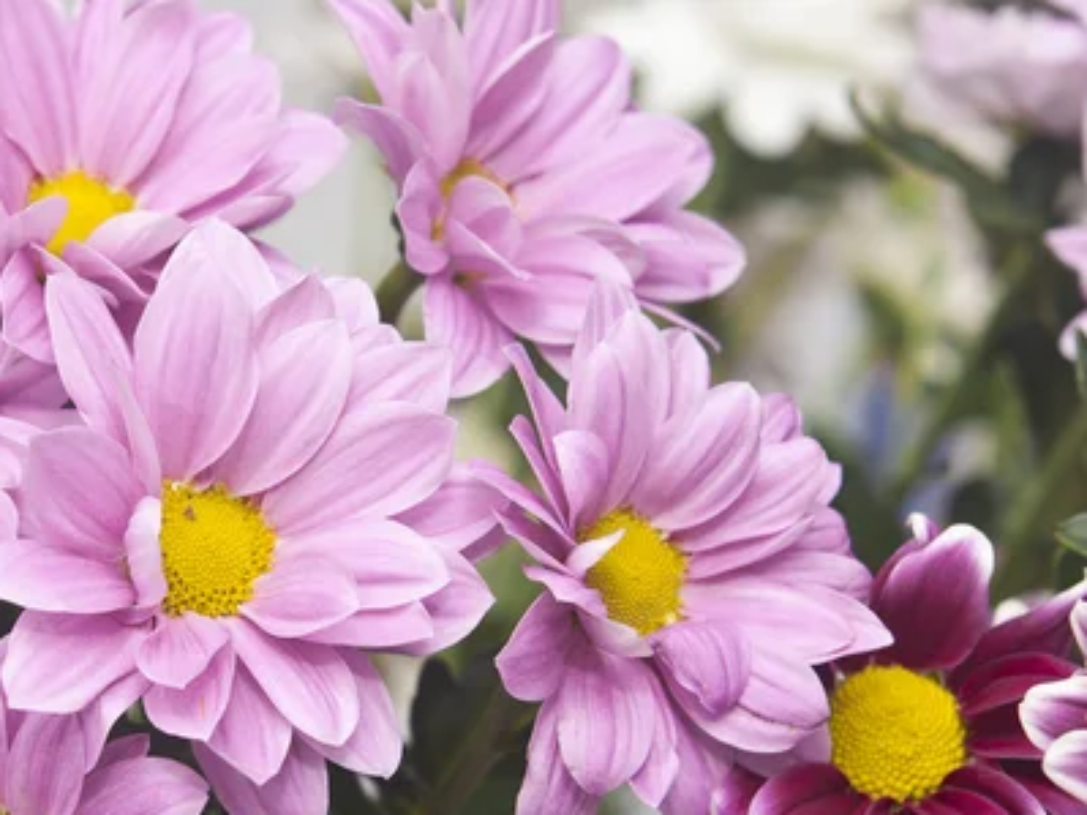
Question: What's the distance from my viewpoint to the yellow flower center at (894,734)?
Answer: about 35.4 centimetres

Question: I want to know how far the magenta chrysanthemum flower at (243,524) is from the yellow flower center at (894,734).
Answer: about 8.3 centimetres

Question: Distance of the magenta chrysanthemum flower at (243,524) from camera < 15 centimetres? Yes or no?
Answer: no

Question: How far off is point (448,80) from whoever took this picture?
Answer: about 36.6 centimetres

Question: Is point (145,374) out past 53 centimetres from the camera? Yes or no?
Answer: no

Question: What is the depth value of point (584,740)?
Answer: about 33.8 centimetres

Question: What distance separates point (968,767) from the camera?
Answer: about 35.3 centimetres

